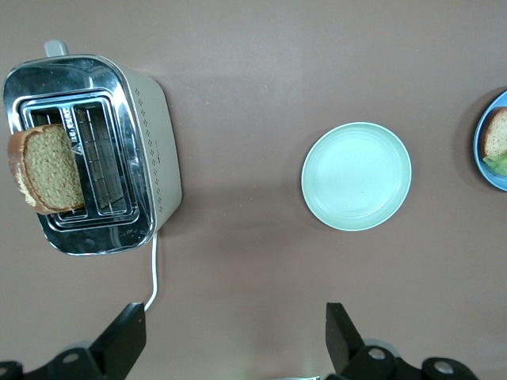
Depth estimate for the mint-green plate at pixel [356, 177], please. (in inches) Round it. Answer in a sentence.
The mint-green plate at pixel [356, 177] appears at a camera distance of 22 inches.
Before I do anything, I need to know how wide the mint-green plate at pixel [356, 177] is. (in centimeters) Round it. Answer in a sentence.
Width-wise, the mint-green plate at pixel [356, 177] comes in at 20 centimeters.
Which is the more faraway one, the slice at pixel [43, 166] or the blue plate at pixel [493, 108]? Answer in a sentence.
In this photo, of the slice at pixel [43, 166] and the blue plate at pixel [493, 108], the more distant one is the blue plate.
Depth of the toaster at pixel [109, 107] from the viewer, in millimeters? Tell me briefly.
The depth of the toaster at pixel [109, 107] is 361 millimeters.
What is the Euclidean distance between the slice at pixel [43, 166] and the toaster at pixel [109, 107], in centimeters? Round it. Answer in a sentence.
The slice at pixel [43, 166] and the toaster at pixel [109, 107] sit about 10 centimeters from each other.
